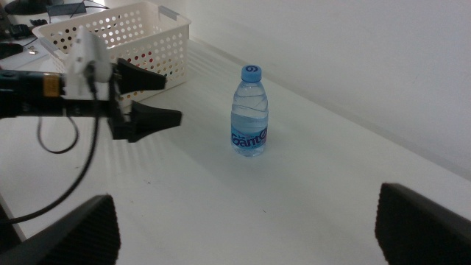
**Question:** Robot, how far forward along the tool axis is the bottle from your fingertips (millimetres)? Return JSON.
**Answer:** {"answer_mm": 419}

